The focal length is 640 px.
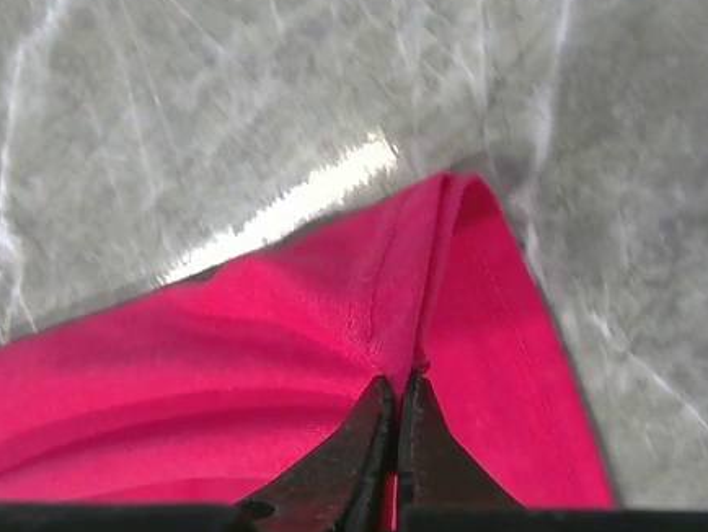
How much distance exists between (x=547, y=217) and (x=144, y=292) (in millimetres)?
162

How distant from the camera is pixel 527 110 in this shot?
0.658 ft

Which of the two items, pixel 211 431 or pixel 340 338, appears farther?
pixel 211 431

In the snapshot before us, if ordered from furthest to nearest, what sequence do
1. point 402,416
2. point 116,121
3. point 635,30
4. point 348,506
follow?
point 116,121
point 635,30
point 402,416
point 348,506

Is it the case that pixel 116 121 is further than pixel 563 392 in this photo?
Yes

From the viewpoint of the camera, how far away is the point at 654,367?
20.8cm

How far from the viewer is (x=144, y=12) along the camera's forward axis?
0.235 m

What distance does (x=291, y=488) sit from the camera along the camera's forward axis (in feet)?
0.271

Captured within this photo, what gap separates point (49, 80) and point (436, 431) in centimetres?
21.8

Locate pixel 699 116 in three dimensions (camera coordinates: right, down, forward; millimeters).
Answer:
(103, -45, 184)

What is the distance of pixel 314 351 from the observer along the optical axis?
23.8cm

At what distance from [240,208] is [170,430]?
0.100 meters

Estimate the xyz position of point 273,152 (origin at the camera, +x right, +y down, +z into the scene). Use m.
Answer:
(-0.028, -0.040, 0.233)

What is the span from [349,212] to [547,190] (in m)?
0.069

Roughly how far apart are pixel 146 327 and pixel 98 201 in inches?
2.06

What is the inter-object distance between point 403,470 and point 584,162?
14.3 centimetres

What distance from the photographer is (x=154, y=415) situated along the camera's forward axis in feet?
0.890

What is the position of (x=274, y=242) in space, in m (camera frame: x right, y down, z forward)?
(-0.029, -0.008, 0.243)

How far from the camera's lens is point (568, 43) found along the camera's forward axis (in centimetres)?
19.2

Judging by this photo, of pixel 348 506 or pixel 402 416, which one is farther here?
pixel 402 416

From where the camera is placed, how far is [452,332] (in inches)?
8.84

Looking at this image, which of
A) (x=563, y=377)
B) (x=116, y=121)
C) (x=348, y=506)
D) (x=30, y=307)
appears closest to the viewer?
(x=348, y=506)

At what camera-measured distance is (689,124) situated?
0.186 metres
